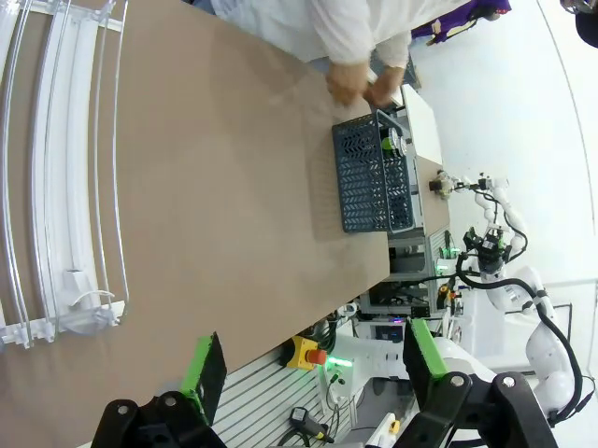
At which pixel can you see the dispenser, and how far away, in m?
(56, 167), 0.283 m

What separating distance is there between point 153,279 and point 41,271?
14.8 centimetres

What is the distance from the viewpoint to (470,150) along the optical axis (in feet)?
12.319

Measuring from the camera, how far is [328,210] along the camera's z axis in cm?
77.4

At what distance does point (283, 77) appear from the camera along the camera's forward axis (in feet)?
2.153

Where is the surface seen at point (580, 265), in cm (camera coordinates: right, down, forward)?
(335.3, 29.6, 315.2)

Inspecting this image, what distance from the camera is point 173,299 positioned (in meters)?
0.415

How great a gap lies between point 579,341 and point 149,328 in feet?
15.824

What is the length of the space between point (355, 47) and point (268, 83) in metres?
0.183

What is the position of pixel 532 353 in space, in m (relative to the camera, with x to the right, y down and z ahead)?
(0.620, 0.307, 0.746)

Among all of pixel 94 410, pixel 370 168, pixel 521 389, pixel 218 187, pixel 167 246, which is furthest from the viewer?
pixel 370 168

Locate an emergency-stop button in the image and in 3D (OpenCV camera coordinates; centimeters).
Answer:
(310, 354), at (1.2, 27.8, 80.0)

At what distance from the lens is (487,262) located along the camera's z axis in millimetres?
881

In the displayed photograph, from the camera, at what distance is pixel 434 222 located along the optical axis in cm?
274.8

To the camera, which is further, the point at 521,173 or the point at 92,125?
the point at 521,173

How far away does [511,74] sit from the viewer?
321.0cm

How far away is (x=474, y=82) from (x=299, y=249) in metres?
4.060

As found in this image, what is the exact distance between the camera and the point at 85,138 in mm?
312

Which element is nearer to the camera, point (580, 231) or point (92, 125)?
point (92, 125)
